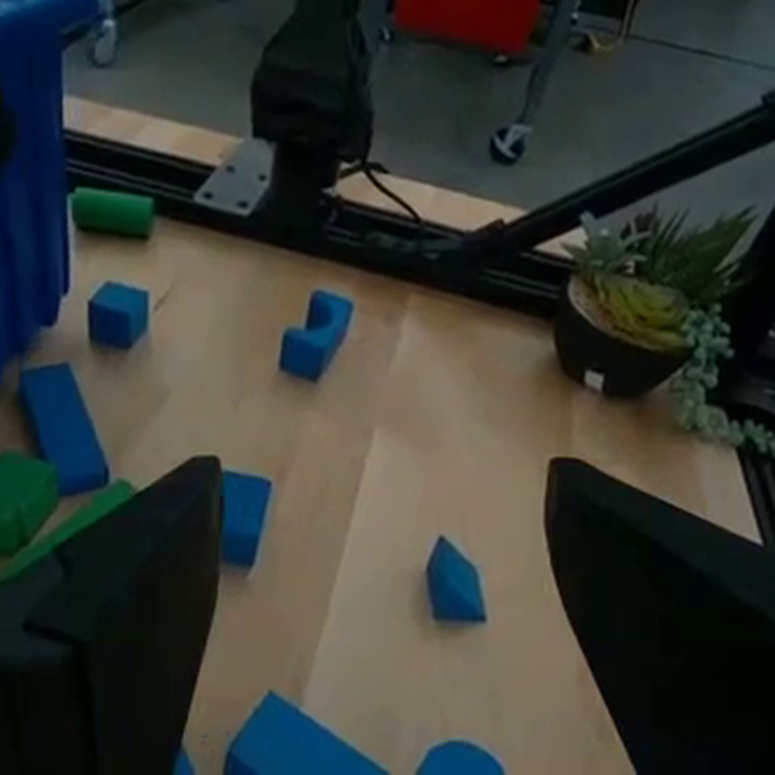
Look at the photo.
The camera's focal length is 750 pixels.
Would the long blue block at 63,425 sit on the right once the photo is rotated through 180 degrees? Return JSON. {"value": "yes"}
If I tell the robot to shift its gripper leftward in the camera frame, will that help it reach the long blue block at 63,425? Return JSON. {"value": "yes"}
